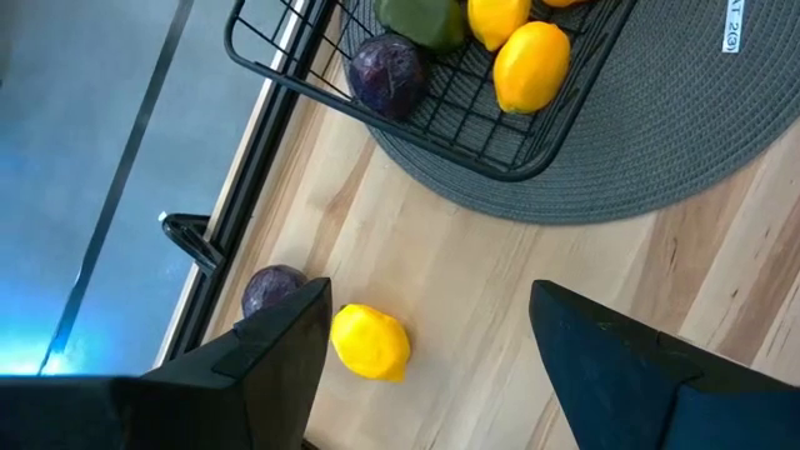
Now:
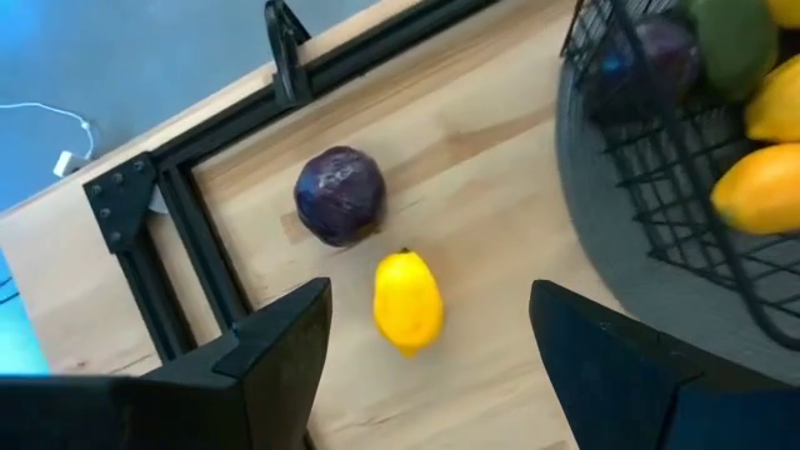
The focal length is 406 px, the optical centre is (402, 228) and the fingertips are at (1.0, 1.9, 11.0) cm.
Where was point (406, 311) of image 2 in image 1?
[365, 348]
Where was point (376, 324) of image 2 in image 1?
[351, 371]
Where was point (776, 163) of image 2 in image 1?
[508, 57]
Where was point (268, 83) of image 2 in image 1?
[199, 268]
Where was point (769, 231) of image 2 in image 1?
[547, 98]
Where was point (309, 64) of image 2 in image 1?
[212, 237]
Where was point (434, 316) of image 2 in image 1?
[388, 337]
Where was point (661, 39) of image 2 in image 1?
[372, 54]
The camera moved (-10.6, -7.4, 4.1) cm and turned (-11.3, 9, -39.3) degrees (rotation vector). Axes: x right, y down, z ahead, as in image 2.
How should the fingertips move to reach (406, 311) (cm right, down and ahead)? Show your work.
In image 1: (365, 348)
Lens distortion: small
Without the rotation = (365, 348) rotated by (11.3, -9, 39.3) degrees = (263, 202)
Parallax in x = 263 − 406 = -143 px
Pixels from centre = 263 − 402 = -139 px
Depth = (focal length × move right − pixels from centre × move ahead) ÷ parallax = (406 × (-10.6) − (-139) × 4.1) ÷ (-143) = (-4303.6 − (-569.9)) ÷ (-143) = -3733.7 ÷ (-143) = 26.1 cm
Right of the camera = (x − centre x) × depth ÷ focal length = (406 − 402) × 26.1 ÷ 406 = 0.3 cm
Down from the camera = (y − centre y) × depth ÷ focal length = (311 − 228) × 26.1 ÷ 406 = 5.3 cm
From the fingertips = (right, down, depth) − fingertips = (0.3, 5.3, 26.1) − (1.0, 1.9, 11.0) = (-0.7, 3.4, 15.1) cm
Is that point where the fingertips would close? no
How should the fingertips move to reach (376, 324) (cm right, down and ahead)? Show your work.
In image 1: (351, 371)
Lens distortion: small
Without the rotation = (351, 371) rotated by (11.3, -9, 39.3) degrees = (238, 211)
Parallax in x = 238 − 376 = -138 px
Pixels from centre = 238 − 402 = -164 px
Depth = (focal length × move right − pixels from centre × move ahead) ÷ parallax = (406 × (-10.6) − (-164) × 4.1) ÷ (-138) = (-4303.6 − (-672.4)) ÷ (-138) = -3631.2 ÷ (-138) = 26.3 cm
Right of the camera = (x − centre x) × depth ÷ focal length = (376 − 402) × 26.3 ÷ 406 = -1.7 cm
Down from the camera = (y − centre y) × depth ÷ focal length = (324 − 228) × 26.3 ÷ 406 = 6.2 cm
From the fingertips = (right, down, depth) − fingertips = (-1.7, 6.2, 26.3) − (1.0, 1.9, 11.0) = (-2.7, 4.3, 15.3) cm
Is that point where the fingertips would close? no
